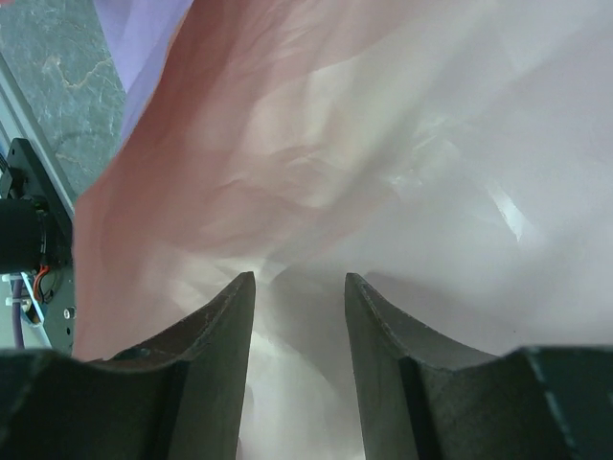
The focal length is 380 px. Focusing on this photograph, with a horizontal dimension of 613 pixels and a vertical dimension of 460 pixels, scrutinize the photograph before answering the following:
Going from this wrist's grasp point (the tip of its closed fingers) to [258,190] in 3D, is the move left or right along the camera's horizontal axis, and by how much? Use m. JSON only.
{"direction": "left", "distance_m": 0.021}

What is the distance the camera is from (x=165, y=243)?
0.224m

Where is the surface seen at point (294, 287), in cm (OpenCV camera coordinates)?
(-0.5, 2.7, 18.0)

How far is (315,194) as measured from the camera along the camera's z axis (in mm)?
170

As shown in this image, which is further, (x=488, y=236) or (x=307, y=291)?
(x=307, y=291)

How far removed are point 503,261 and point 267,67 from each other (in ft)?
0.457

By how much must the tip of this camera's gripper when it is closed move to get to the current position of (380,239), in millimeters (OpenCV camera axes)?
(34, -17, 8)

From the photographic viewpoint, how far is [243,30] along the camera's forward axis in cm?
19.5

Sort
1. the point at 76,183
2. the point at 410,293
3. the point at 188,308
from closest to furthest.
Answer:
the point at 410,293, the point at 188,308, the point at 76,183

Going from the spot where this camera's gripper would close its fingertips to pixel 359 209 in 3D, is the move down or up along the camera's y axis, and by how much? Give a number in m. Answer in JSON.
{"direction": "up", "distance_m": 0.030}

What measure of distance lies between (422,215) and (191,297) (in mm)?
137

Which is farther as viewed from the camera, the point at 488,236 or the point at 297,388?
the point at 297,388

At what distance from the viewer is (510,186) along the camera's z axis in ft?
0.425

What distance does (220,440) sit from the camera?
0.289 ft

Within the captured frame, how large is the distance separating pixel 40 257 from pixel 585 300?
1.215ft

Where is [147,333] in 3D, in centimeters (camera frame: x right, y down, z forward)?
(-10.1, 6.6, 23.8)

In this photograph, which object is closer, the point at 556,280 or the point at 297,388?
the point at 556,280

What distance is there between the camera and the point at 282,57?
0.182m

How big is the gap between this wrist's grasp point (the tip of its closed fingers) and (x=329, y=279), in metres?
0.025

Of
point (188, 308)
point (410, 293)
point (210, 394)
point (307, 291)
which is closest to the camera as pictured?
point (210, 394)

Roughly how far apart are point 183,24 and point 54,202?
20.4cm

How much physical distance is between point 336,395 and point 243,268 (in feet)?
0.248

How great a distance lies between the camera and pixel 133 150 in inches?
9.79

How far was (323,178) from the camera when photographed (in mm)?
169

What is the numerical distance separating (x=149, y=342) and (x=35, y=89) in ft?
1.216

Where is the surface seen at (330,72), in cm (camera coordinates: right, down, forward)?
(1.2, -7.1, 16.7)

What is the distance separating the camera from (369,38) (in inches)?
6.13
